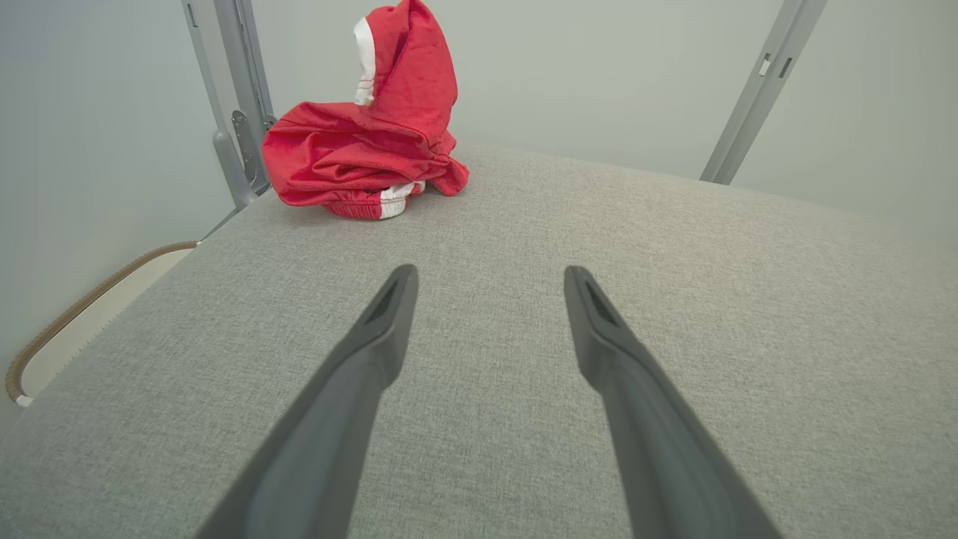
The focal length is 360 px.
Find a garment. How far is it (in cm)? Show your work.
Position in the image: (354, 154)
Edge pixels: (263, 153), (457, 88)
Size in the image = sqrt((457 - 263)^2 + (153 - 88)^2) = 205 px
True size: about 17.1 cm
Depth = focal length * true size / size in the image = 360 * 17.1 / 205 = 30.0 cm
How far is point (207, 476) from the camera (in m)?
0.165
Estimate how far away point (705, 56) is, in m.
0.651
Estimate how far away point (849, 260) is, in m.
0.333
